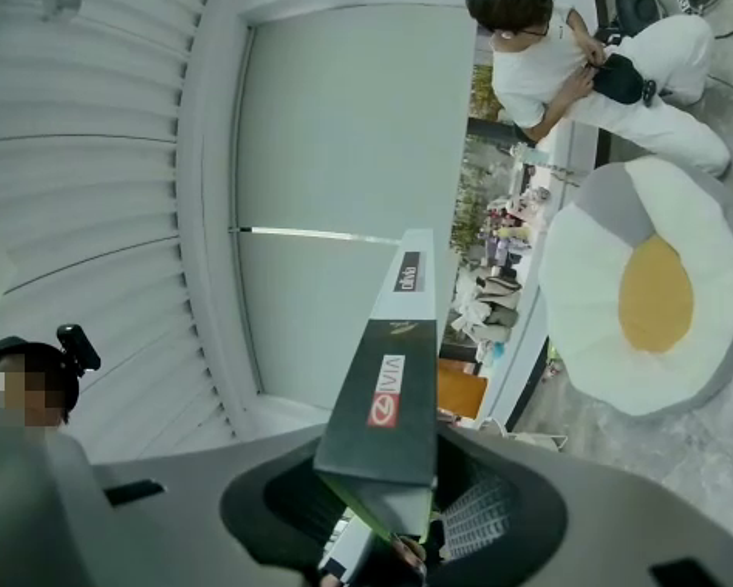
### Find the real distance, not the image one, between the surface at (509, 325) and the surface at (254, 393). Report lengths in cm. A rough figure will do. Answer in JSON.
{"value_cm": 262}

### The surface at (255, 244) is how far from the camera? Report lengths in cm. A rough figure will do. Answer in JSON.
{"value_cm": 185}

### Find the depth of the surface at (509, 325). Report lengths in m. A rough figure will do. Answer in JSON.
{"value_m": 1.30}

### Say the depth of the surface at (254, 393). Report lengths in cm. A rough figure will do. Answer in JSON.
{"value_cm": 241}

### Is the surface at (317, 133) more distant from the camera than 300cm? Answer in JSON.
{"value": false}

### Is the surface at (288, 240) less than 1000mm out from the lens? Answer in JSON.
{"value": false}

